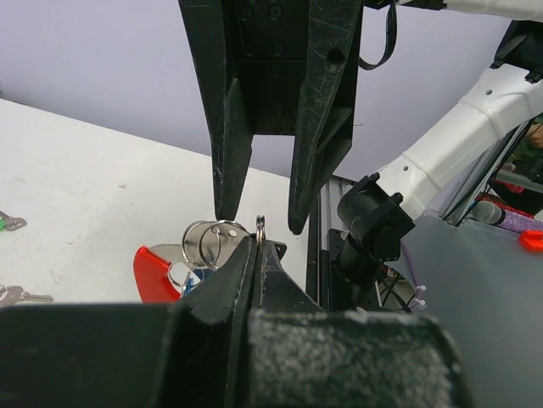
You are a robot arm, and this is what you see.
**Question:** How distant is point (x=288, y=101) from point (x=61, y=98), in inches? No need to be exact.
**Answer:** 29

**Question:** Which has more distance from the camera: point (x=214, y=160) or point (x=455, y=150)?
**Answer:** point (x=455, y=150)

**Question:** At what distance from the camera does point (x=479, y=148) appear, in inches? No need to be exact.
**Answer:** 15

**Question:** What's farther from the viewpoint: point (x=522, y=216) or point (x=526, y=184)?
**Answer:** point (x=526, y=184)

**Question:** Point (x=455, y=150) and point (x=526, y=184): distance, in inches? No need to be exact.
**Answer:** 34

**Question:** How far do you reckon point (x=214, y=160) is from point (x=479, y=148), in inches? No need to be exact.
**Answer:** 14

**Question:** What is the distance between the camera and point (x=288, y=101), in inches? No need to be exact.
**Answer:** 8

